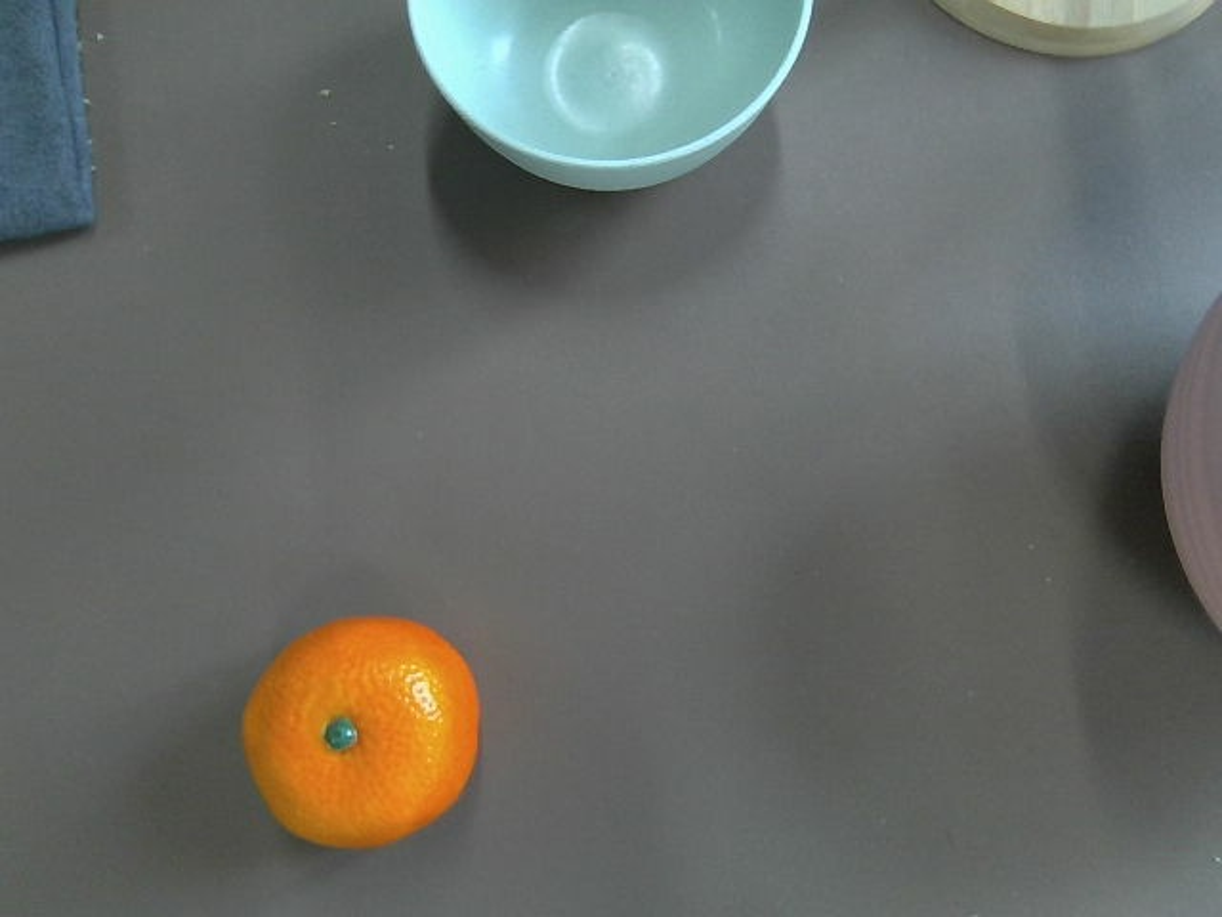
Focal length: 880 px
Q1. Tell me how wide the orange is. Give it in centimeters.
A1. 7.0 cm.

